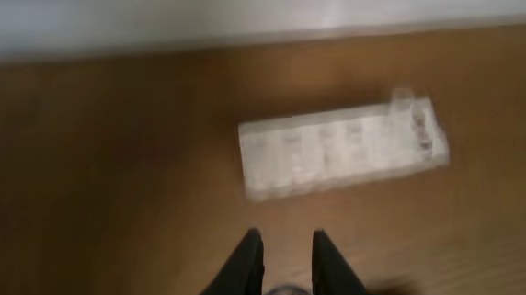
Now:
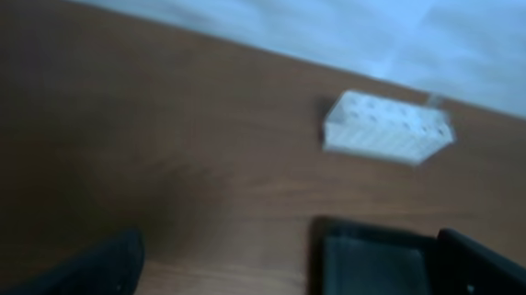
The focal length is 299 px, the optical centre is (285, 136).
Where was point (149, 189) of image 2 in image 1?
out of view
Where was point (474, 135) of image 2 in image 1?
[490, 77]
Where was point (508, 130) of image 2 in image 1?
out of view
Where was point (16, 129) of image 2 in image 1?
out of view
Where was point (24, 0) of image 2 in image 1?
out of view
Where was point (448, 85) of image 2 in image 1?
[435, 10]
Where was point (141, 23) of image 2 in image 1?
out of view
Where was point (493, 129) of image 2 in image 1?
[522, 53]
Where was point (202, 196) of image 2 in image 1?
out of view
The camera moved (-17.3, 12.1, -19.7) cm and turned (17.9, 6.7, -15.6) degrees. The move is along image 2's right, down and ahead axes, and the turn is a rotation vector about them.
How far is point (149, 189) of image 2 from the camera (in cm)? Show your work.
Match in image 1: out of view, so can't triangulate
Depth by eye ≈ 37.9 cm
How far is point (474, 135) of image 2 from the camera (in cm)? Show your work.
Match in image 1: (490, 77)
Lens distortion: small
Corrected for the turn = (490, 77) rotated by (-17.9, -6.7, 15.6) degrees = (440, 221)
Disparity in y = 221 - 135 = 86 px
Pixels from centre = 221 - 136 = 85 px
Depth = (focal length × move down - pixels from centre × move ahead) / disparity = (299 × 12.1 - 85 × (-19.7)) / 86 = (3617.9 - (-1674.5)) / 86 = 5292.4 / 86 = 61.5 cm
